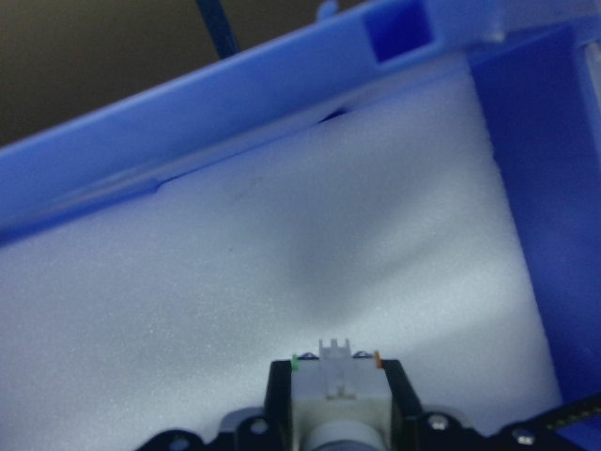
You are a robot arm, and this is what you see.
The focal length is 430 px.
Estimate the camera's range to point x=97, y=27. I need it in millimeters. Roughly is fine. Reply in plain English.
Looks like 199 mm.
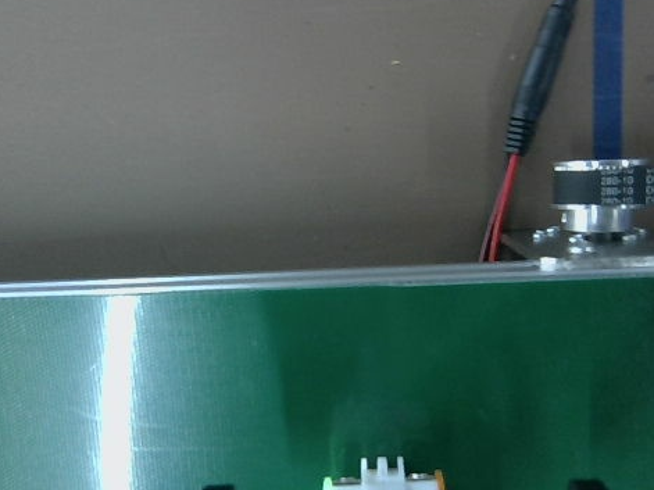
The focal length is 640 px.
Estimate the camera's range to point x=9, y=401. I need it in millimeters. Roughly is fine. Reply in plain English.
Looks like 177 mm.
